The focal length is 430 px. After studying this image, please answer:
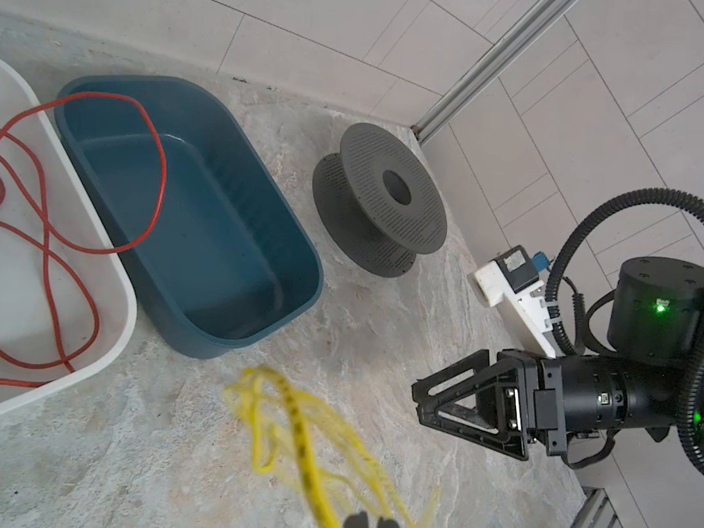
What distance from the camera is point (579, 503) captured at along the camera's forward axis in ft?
2.151

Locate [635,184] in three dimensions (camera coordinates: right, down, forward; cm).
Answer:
(45.6, -11.6, 67.8)

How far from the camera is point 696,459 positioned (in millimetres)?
285

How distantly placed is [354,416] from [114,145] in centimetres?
35.0

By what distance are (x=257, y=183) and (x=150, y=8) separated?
22.5cm

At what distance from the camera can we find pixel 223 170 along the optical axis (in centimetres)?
47.0

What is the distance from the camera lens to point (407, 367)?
0.546 meters

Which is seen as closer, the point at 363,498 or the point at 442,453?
the point at 363,498

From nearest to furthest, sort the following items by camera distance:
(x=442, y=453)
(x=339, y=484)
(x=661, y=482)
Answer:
(x=339, y=484) → (x=442, y=453) → (x=661, y=482)

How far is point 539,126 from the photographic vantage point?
77.3cm

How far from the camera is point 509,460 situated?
58.9 centimetres

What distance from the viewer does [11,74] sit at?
1.052ft

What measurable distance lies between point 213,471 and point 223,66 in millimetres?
483

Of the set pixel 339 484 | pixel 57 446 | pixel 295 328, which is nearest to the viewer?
pixel 57 446

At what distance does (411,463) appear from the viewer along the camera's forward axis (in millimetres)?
474

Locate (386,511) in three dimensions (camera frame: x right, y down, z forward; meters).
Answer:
(0.036, 0.241, 0.424)

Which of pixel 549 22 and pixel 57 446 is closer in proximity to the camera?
pixel 57 446

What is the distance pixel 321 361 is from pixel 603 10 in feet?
2.263

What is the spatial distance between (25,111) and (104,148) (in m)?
0.092

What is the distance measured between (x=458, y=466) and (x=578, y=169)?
51.4cm

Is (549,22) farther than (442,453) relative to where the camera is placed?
Yes

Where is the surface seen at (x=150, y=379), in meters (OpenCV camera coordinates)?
(-0.163, 0.089, 0.344)

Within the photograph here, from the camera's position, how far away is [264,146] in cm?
56.6
